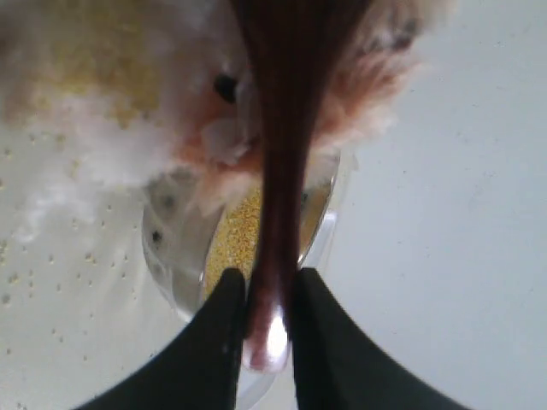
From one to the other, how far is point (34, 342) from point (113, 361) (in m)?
0.069

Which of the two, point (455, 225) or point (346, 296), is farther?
point (346, 296)

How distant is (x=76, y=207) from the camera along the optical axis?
187 mm

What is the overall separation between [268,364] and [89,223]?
0.123 m

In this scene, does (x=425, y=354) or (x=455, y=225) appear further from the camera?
(x=425, y=354)

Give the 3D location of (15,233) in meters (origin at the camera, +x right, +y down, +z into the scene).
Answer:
(-0.100, 0.018, 0.166)

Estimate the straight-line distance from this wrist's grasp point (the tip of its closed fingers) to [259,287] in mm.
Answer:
13

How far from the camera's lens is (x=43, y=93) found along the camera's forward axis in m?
0.152

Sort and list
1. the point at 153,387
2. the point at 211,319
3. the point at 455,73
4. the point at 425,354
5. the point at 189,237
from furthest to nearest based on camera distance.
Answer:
the point at 425,354
the point at 455,73
the point at 189,237
the point at 211,319
the point at 153,387

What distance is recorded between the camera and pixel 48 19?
0.140 m

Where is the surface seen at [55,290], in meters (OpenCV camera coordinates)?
(-0.099, 0.048, 0.195)

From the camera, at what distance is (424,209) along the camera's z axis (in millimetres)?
517

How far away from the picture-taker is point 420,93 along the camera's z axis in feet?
1.524

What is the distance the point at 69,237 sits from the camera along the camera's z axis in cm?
19.0

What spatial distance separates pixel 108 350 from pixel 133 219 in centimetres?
8.4

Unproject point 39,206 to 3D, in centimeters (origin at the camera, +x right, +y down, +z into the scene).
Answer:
(-9.3, 0.8, 17.1)

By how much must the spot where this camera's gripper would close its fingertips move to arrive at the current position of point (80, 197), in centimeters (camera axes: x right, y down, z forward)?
(-8.4, -2.7, 6.7)

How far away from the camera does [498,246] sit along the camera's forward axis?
1.592ft

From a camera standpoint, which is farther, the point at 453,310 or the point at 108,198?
the point at 453,310

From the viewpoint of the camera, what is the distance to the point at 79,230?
0.194m

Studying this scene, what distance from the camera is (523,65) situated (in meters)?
0.402

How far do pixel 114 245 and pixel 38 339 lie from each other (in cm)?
5.3

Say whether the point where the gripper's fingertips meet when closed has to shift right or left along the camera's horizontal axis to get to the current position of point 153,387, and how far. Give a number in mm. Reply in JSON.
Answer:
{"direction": "left", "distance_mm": 17}

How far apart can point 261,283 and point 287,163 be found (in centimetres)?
3.2

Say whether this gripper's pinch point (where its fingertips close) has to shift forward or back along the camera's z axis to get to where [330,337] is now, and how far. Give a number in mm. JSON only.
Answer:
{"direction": "back", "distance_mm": 38}

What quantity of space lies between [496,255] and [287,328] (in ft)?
1.501

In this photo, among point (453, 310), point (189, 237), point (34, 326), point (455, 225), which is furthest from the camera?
point (453, 310)
